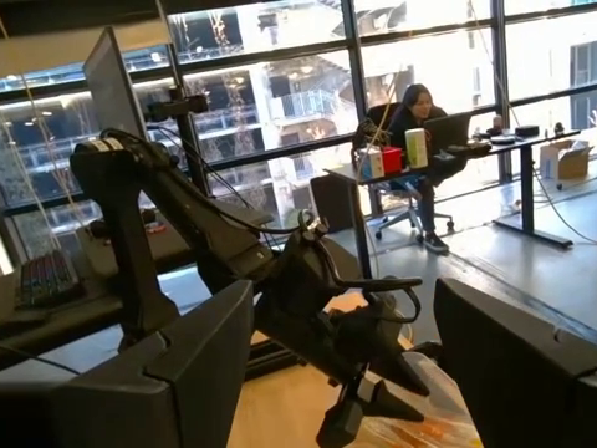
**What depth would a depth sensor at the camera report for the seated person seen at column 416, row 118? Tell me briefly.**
Looks like 268 cm.

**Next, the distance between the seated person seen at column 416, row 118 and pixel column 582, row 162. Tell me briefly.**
I'd say 267 cm.

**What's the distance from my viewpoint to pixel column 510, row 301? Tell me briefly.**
Looks like 225 cm.

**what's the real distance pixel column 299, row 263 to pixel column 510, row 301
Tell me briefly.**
Approximately 227 cm.

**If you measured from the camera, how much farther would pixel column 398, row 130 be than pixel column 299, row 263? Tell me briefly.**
About 225 cm further away.

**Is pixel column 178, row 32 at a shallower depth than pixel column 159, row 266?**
Nope

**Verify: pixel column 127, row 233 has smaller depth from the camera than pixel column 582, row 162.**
Yep

